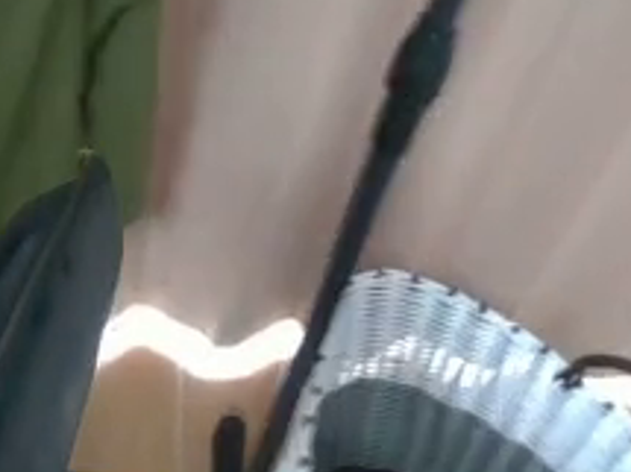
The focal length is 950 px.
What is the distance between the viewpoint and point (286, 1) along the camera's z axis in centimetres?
85.0

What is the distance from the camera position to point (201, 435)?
3.765 feet

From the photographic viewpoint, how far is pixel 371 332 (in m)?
0.911

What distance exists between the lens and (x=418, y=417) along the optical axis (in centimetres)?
97.5

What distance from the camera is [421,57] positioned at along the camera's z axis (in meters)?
0.530
